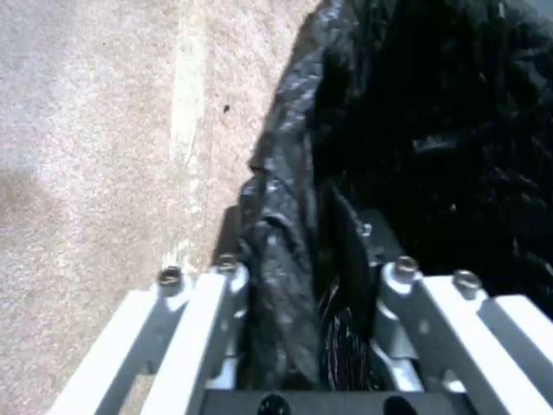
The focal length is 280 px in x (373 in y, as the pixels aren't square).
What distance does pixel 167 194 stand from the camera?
1.186ft

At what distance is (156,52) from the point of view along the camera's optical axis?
41.1 centimetres

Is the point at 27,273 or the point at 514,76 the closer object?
the point at 514,76

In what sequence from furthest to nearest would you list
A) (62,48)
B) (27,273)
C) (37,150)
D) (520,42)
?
(62,48) → (37,150) → (27,273) → (520,42)

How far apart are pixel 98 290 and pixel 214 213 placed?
0.147 meters

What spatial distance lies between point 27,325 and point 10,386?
0.042m

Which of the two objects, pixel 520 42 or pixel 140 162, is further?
pixel 140 162

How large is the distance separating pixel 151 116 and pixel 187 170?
7.5cm

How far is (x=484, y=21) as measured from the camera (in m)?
0.158

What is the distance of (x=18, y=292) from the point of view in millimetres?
289

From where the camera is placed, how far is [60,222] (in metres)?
0.317

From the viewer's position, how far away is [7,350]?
274 mm

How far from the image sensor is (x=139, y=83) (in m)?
0.389

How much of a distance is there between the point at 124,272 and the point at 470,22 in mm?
356

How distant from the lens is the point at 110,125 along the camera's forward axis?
1.187ft

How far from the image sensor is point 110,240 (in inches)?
12.88

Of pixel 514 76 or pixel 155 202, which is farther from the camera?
pixel 155 202

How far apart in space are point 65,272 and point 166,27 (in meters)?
0.293

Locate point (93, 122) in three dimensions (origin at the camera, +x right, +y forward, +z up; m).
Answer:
(-0.235, 0.356, 0.080)

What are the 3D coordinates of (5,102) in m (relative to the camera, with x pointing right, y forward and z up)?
(-0.323, 0.330, 0.092)

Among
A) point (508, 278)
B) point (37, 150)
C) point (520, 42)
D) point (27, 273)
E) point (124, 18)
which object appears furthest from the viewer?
point (124, 18)

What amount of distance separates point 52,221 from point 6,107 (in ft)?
0.396

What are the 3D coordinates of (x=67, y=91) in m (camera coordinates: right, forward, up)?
(-0.268, 0.356, 0.110)
